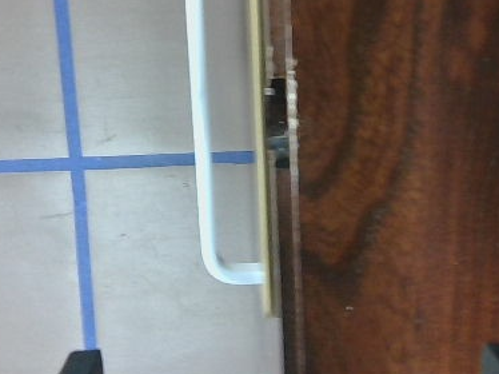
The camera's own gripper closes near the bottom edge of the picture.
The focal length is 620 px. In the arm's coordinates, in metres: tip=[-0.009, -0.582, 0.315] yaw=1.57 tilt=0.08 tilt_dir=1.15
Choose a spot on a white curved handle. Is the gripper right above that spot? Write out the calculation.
White curved handle: at (228, 273)
Where the gripper would land: (226, 152)
Gap right in the image ≈ -0.008 m
Gap up in the image ≈ -0.036 m
Image right, in the arm's axes = (cos(yaw), sin(yaw)) = (cos(1.57), sin(1.57)) = (0.001, 1.000)
Image up, in the arm's axes = (-sin(yaw), cos(yaw)) = (-1.000, 0.001)
Move = gap right · image right + gap up · image up = -0.008 · (0.001, 1.000) + (-0.036) · (-1.000, 0.001) = (0.036, -0.008) m
Goal = tip + move = (-0.009, -0.582) + (0.036, -0.008) = (0.027, -0.590) m
Distance to move = √(0.036² + (-0.008)²) = 0.037 m
Lined up (within 0.02 m)? 0.037 ≥ 0.02, so no
